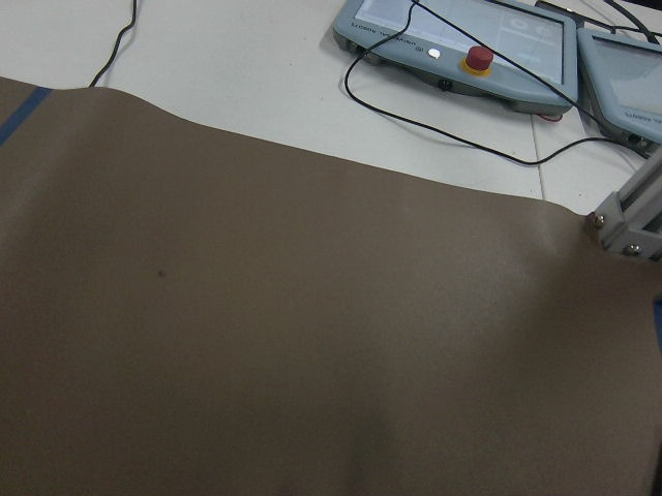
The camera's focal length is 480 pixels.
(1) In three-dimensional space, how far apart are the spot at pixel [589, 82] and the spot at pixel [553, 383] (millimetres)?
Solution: 495mm.
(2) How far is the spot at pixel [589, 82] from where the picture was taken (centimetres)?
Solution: 59.7cm.
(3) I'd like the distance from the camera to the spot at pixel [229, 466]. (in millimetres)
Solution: 195mm.
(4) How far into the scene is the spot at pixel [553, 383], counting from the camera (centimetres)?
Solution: 24.3cm.
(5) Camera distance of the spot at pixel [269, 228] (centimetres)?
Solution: 27.3cm.
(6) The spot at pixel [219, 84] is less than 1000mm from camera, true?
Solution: Yep.
